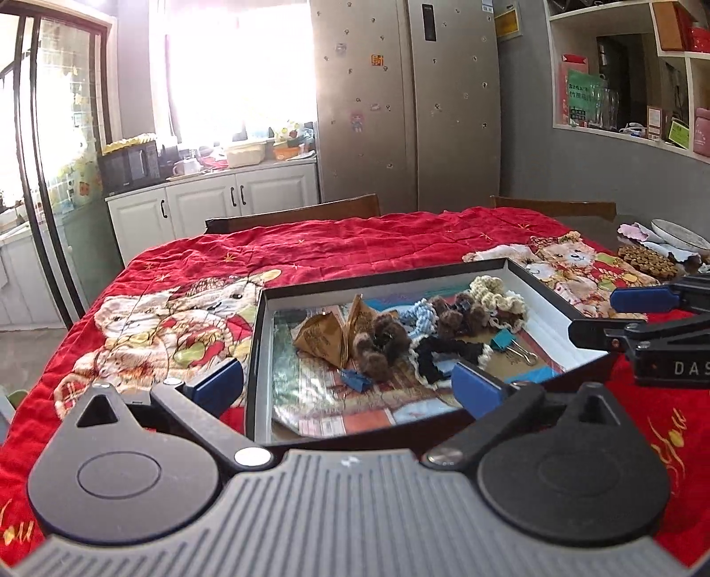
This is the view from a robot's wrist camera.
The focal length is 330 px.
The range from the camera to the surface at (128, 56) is 1.5 metres.
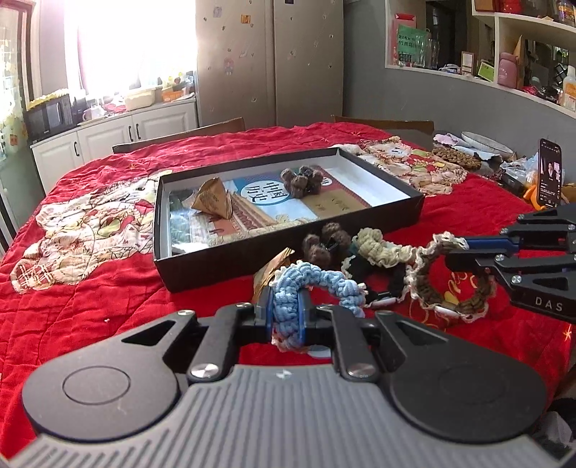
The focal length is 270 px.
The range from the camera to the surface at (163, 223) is 0.3 metres.
